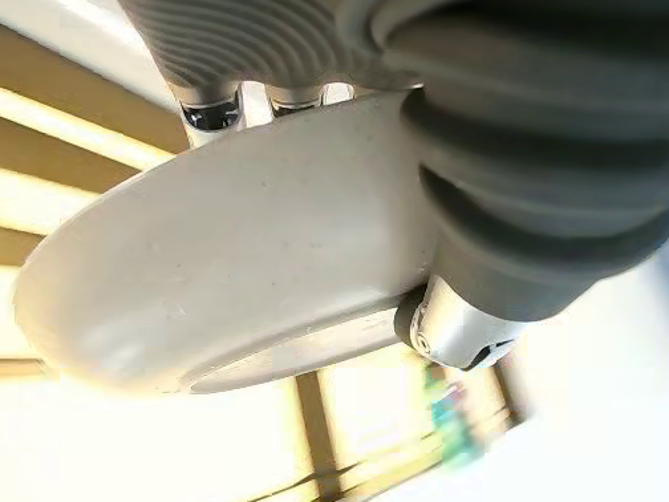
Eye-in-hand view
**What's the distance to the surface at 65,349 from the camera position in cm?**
9.8

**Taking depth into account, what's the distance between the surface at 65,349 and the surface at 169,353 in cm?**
2.6

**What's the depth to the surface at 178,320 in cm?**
9.1

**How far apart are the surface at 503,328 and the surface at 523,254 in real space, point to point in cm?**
2.8

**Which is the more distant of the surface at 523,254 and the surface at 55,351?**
surface at 55,351

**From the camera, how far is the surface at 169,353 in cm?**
9.6

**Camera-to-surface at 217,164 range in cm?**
8.8

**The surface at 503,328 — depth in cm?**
9.2

